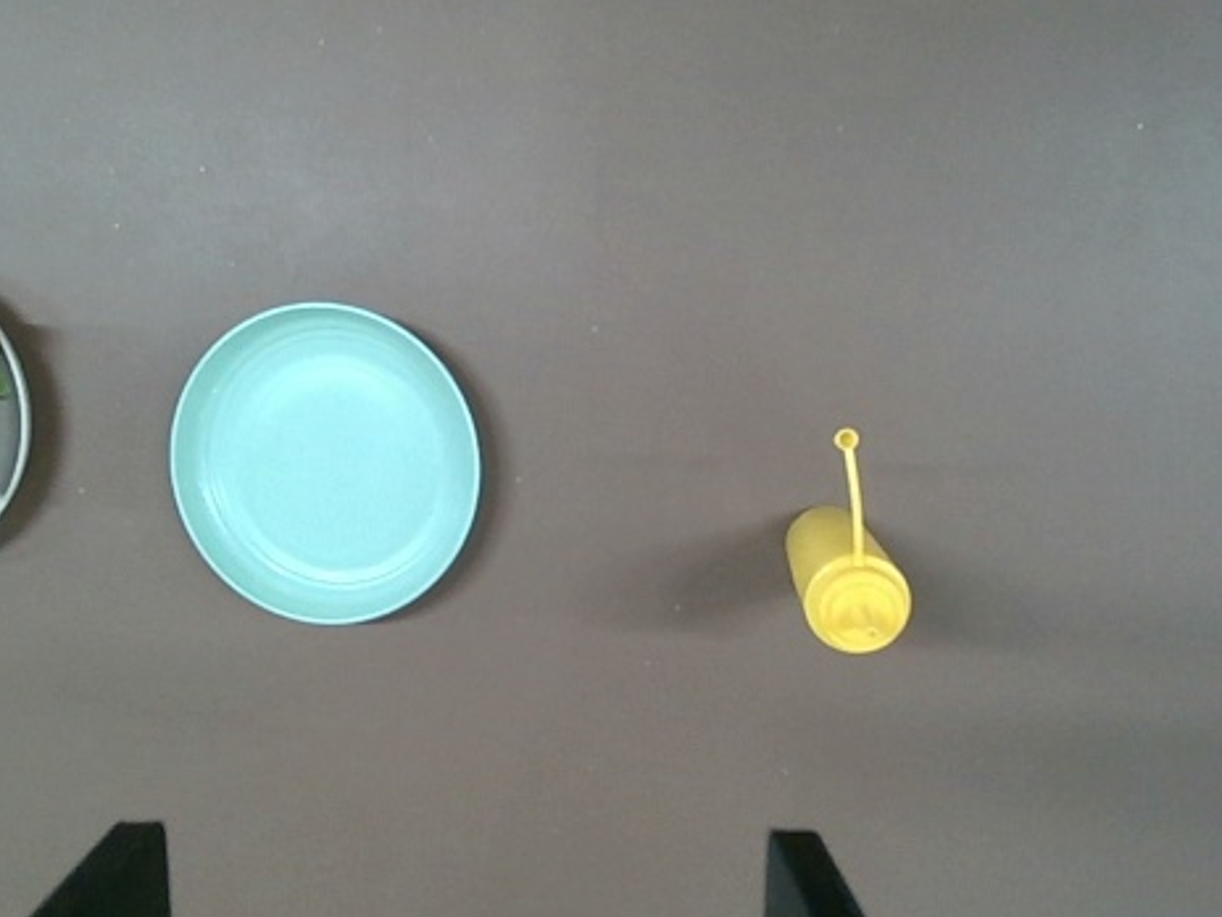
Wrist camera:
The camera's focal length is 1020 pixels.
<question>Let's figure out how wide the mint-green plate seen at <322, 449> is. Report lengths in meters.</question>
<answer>0.197 meters</answer>
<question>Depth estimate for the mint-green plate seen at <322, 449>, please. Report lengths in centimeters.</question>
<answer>64.4 centimeters</answer>
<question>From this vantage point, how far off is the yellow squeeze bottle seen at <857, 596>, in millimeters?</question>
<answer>458 millimeters</answer>
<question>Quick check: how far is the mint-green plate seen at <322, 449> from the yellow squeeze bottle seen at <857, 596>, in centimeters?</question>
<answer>34.4 centimeters</answer>
